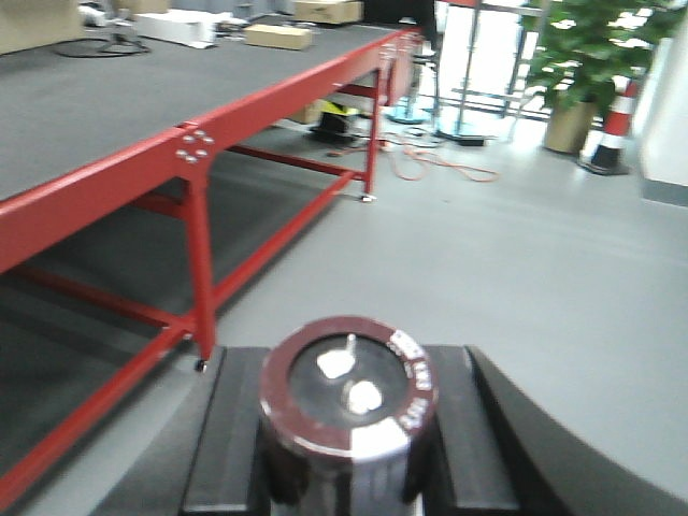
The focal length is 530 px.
The distance from the camera to the cylindrical capacitor at (350,397) is 0.09 m.
From the viewpoint of this photo, the spot at (373,91) is 2.37 m away.
Looking through the camera, the red-framed table at (161,171) is about 1.17 m away.
The real-world distance between the spot at (333,233) and the spot at (59,287) is approximately 1.07 m.
The distance from the cylindrical capacitor at (350,397) to the spot at (407,30) is 2.72 m.
Measured from the camera, the spot at (59,287) is 1.76 m away.
The distance between the camera and the spot at (295,274) comes out to 2.06 m.
